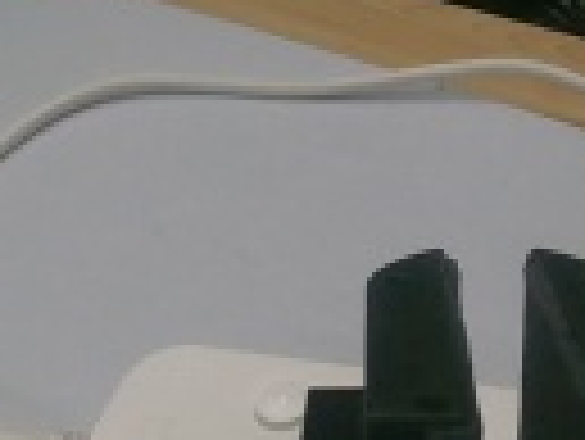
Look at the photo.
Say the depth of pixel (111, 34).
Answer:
49.1 cm or so.
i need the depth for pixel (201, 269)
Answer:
The camera is 34.6 cm from pixel (201, 269).
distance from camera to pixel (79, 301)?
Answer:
34.1 cm or so.
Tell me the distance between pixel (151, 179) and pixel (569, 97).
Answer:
Straight line: 17.5 cm.
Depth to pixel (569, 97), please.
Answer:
Its depth is about 40.8 cm.
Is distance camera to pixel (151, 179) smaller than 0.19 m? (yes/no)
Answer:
no
